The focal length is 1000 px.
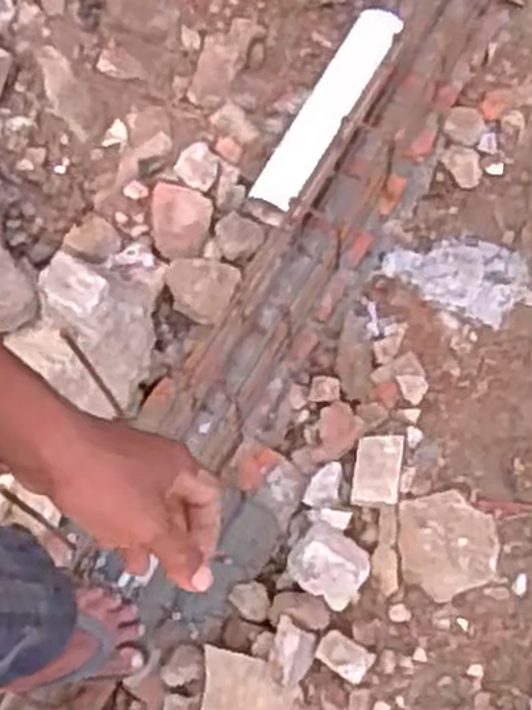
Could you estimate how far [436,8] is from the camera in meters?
1.613

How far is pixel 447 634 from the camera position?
4.567 ft

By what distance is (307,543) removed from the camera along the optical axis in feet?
4.734

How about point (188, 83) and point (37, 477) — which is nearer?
point (37, 477)

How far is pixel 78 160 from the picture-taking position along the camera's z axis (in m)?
1.503

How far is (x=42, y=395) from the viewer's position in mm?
512

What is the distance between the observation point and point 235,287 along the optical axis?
152.7 centimetres

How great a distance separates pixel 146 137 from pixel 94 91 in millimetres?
104

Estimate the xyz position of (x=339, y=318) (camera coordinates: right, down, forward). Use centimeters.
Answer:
(11.7, -5.9, 158.2)

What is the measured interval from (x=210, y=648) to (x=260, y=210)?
2.140ft

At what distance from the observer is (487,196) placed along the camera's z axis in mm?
1597

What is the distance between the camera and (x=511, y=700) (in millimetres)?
1329

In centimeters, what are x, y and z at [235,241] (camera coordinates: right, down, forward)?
(-4.8, -17.8, 155.1)

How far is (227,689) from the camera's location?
4.540ft

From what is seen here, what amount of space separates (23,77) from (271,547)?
0.779 m

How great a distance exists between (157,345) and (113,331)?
11.5cm

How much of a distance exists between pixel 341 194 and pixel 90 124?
0.403m

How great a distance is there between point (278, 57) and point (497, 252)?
47.6 cm

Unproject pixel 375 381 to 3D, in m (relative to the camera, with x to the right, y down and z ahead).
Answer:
(0.170, 0.040, 1.534)

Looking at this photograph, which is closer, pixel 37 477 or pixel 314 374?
pixel 37 477
